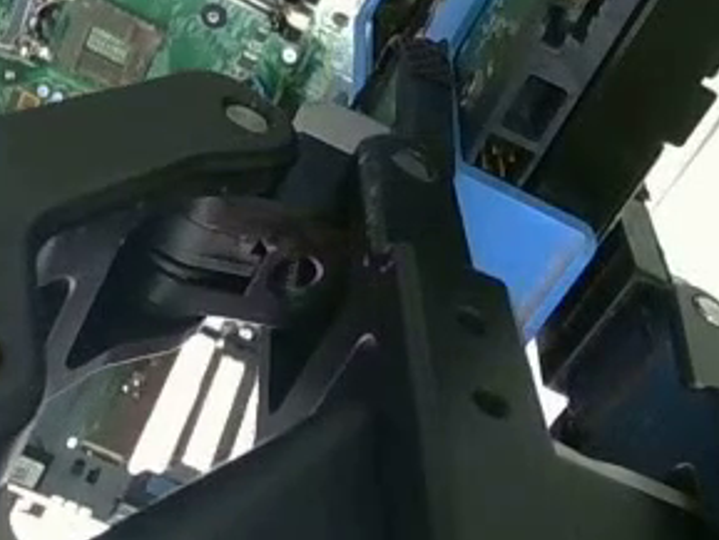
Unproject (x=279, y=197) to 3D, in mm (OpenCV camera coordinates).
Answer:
(-9, -8, 115)

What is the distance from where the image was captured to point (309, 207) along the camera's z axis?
11.7 centimetres

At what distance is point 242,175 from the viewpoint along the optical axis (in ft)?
0.347

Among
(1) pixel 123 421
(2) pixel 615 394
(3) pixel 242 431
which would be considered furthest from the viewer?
(3) pixel 242 431

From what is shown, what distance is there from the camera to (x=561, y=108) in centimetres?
12.5

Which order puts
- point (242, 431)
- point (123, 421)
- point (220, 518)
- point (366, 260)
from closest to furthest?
1. point (220, 518)
2. point (366, 260)
3. point (123, 421)
4. point (242, 431)

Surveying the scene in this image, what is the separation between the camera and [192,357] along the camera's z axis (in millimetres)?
536

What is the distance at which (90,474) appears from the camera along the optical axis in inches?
17.60

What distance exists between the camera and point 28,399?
6.9 cm

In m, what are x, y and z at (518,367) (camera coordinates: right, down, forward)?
(0.014, 0.008, 0.087)

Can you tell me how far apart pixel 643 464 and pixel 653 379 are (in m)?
0.012

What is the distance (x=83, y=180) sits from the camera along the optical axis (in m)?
0.089

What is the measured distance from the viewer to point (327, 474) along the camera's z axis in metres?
0.078

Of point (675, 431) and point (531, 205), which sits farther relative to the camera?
point (531, 205)

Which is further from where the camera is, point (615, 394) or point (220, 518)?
point (615, 394)

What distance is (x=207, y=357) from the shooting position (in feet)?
1.767

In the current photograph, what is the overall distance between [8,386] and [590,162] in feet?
0.271

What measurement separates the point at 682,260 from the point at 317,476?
18.38 inches

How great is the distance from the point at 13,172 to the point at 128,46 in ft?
1.308

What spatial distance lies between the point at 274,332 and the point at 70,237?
0.103ft

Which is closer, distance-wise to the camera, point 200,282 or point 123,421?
point 200,282

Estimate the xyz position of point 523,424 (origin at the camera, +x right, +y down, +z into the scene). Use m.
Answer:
(0.013, 0.012, 0.080)

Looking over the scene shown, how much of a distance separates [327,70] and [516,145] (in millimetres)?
343
